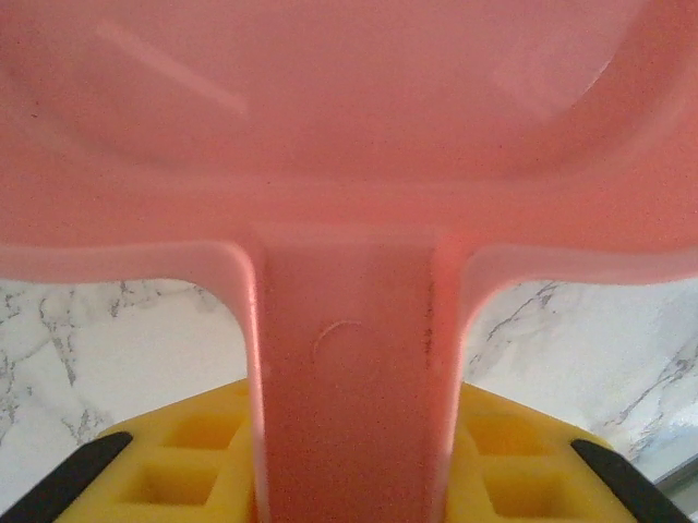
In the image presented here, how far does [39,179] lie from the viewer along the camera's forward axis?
6.7 centimetres

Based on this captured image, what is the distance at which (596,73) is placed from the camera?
7.8 cm

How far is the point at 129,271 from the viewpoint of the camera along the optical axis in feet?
0.166

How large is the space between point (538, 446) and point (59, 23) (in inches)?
4.15

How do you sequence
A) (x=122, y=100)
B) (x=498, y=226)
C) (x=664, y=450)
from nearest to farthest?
(x=498, y=226), (x=122, y=100), (x=664, y=450)

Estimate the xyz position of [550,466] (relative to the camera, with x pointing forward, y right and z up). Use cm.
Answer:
(5.8, 2.8, -2.8)

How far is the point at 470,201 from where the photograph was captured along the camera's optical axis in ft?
0.223

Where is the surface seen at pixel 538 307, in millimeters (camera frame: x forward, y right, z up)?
(114, 51, -13)

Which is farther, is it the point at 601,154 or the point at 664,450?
the point at 664,450

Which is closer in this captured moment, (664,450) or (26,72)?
(26,72)

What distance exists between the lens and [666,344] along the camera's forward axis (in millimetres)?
125

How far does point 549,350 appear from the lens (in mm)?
122

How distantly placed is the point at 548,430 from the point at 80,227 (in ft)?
0.243

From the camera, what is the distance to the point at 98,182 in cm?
7.1

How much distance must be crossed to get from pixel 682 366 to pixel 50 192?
0.167 metres

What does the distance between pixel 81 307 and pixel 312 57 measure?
0.270 feet

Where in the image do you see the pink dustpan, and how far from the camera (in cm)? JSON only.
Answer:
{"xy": [349, 163], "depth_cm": 8.1}

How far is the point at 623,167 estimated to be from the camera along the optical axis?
0.230ft
